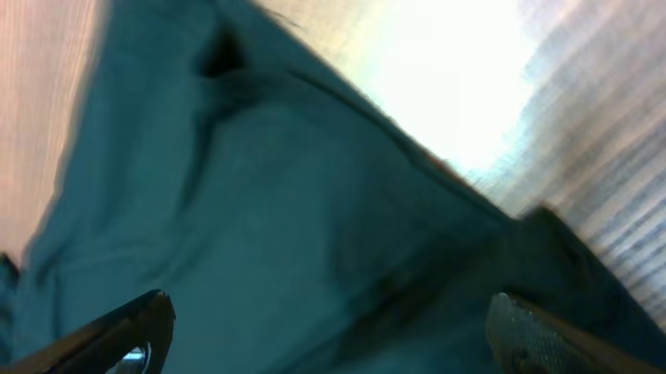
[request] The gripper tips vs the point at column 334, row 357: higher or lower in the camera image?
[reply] The gripper tips are higher in the camera image.
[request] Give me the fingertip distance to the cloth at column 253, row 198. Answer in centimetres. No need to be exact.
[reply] That's about 10 cm.
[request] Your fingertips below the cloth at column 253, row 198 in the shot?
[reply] Yes.
